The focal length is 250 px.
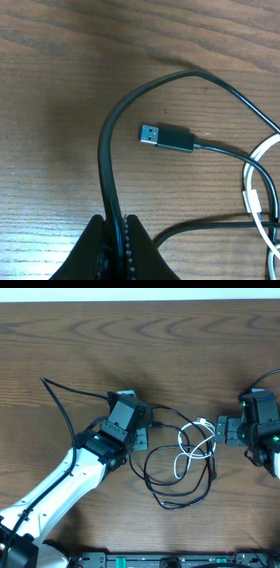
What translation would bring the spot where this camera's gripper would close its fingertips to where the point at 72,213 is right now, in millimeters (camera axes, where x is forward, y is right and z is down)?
(75, -36, 17)

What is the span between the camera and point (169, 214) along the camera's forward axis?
0.19 m

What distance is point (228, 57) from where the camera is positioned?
21.0 centimetres

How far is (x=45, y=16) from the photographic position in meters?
0.17

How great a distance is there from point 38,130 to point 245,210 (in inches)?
6.64

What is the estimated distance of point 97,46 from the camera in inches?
7.15

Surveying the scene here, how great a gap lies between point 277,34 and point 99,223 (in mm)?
225

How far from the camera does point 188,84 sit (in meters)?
0.20

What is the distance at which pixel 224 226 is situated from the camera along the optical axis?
0.20 metres

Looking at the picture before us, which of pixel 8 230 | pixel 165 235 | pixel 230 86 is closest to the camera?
pixel 8 230

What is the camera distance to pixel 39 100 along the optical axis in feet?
0.55

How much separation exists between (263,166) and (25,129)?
0.19m

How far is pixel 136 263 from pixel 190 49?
0.580ft

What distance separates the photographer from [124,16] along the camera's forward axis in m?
0.19

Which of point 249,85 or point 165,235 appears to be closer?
point 165,235

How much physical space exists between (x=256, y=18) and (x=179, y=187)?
6.14 inches

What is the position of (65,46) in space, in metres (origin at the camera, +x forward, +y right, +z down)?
(0.175, -0.053, -0.066)

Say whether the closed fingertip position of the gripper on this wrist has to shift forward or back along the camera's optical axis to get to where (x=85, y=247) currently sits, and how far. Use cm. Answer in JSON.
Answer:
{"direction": "back", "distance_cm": 2.8}

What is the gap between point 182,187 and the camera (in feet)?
0.63

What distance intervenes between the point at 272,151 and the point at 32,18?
211mm

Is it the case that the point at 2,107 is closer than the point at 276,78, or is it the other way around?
the point at 2,107

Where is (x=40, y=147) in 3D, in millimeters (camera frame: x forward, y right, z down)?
(166, -68, 6)

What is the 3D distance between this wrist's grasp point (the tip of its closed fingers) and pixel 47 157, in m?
0.09

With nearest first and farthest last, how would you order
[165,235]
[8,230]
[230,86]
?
[8,230] → [165,235] → [230,86]

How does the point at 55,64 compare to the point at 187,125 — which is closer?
the point at 55,64

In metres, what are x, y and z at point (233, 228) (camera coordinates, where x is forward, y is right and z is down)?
(0.202, 0.072, 0.068)

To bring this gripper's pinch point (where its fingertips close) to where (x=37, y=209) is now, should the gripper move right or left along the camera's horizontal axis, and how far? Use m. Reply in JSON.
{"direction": "left", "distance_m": 0.058}
